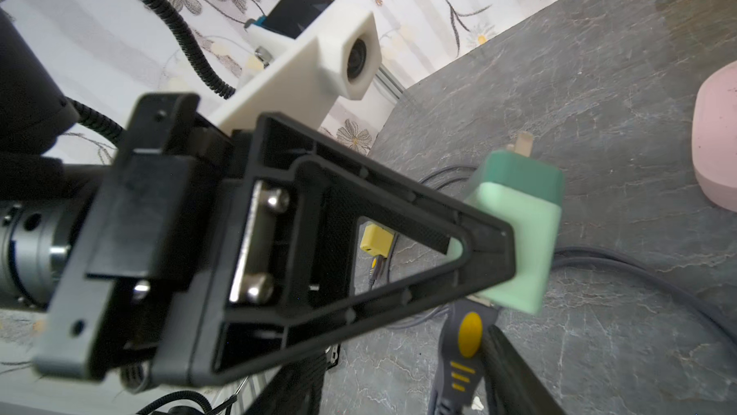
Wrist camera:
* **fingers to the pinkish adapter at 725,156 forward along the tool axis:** 9 centimeters.
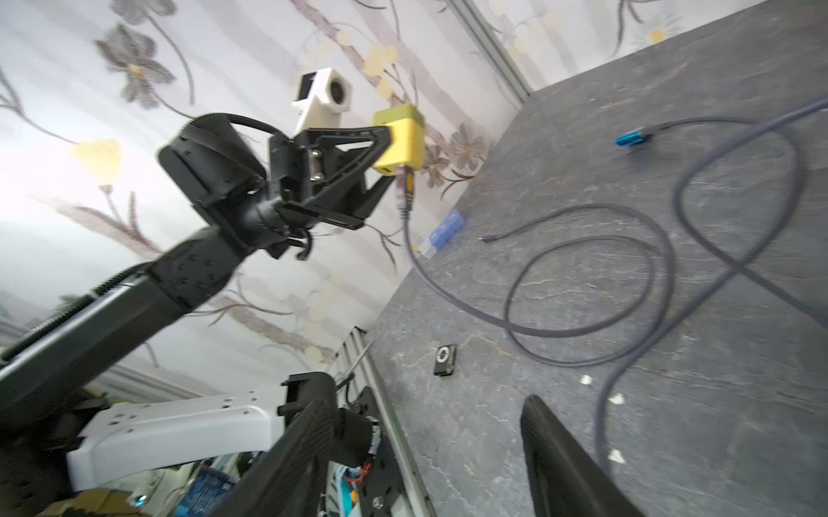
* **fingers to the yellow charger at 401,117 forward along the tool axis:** 19 centimeters.
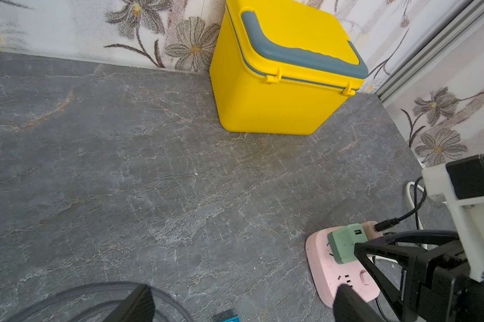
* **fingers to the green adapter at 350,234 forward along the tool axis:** 17 centimeters.
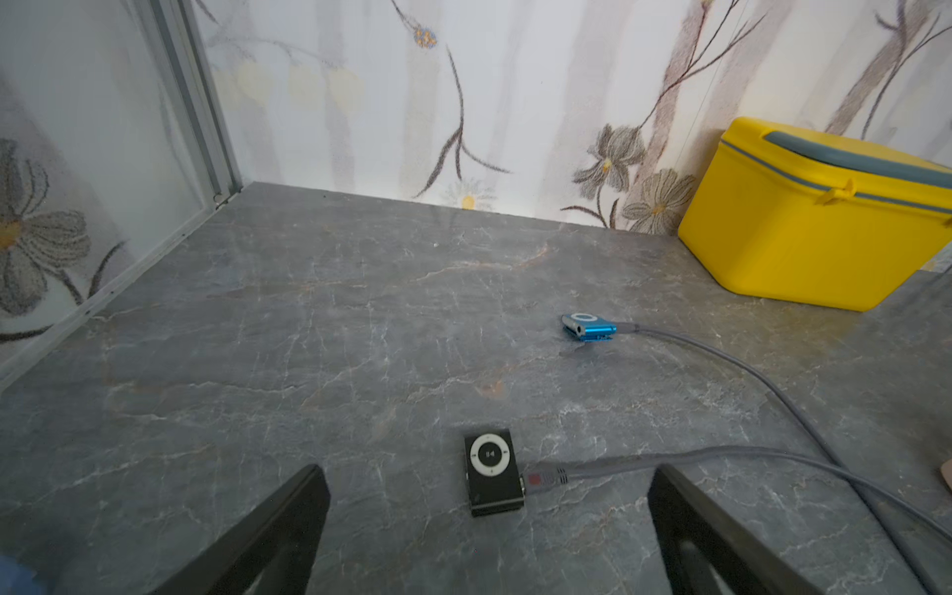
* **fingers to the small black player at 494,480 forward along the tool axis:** 6 centimeters.
